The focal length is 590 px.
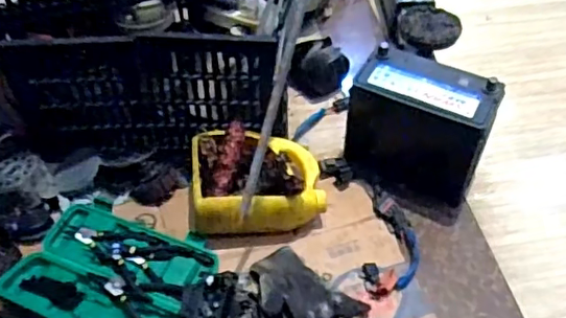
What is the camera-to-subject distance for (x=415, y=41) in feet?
4.000

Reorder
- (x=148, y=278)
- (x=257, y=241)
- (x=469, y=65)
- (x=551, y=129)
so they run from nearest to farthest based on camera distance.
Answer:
(x=148, y=278), (x=257, y=241), (x=551, y=129), (x=469, y=65)

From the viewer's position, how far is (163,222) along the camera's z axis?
1039mm

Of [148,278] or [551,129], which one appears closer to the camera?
[148,278]

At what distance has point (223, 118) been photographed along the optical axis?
108.2 centimetres

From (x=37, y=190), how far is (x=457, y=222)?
0.755 meters

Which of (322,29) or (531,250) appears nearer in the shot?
(531,250)

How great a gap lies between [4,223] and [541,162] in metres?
0.992

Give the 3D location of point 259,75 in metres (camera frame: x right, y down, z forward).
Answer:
(-0.040, -0.143, 1.012)

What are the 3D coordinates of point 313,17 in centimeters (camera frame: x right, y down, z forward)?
(7.7, -35.2, 146.3)

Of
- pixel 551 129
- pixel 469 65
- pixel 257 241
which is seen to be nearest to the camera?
pixel 257 241

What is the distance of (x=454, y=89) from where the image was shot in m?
0.970

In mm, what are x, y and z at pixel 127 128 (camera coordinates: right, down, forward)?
(-290, -58, 1102)

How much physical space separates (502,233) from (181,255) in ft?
1.838

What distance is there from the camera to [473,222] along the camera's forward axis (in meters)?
1.051

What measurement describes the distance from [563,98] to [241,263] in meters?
0.782

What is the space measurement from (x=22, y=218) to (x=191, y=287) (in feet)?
1.215

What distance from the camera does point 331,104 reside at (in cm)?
126.6

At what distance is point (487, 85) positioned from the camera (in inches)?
37.99

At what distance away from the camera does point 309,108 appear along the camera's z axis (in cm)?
124.9

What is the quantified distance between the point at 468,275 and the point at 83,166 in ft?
2.347

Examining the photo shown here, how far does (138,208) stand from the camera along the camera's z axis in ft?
3.475

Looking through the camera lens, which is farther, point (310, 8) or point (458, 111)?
point (310, 8)
